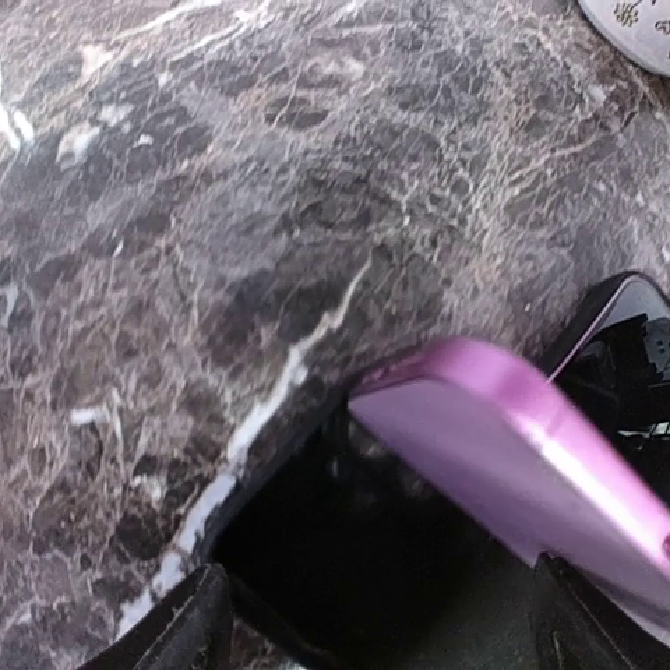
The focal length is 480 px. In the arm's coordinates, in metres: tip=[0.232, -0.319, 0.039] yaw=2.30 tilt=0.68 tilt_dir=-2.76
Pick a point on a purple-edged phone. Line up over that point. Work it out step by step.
Purple-edged phone: pixel (585, 496)
Where the gripper would land: (359, 566)
Error right in the picture ≈ 0.016 m
Error up in the picture ≈ 0.025 m
Picture right, in the arm's axes = (cos(yaw), sin(yaw)) = (cos(2.30), sin(2.30)) = (-0.666, 0.746)
Picture up, in the arm's axes = (-sin(yaw), cos(yaw)) = (-0.746, -0.666)
Move = error right * picture right + error up * picture up = 0.016 * (-0.666, 0.746) + 0.025 * (-0.746, -0.666) = (-0.029, -0.005) m
New position = tip + move = (0.232, -0.319) + (-0.029, -0.005) = (0.203, -0.324) m
Distance to move = sqrt((-0.029)^2 + (-0.005)^2) = 0.029 m
Lined up before moving (within 0.02 m)? 0.029 >= 0.02, so no
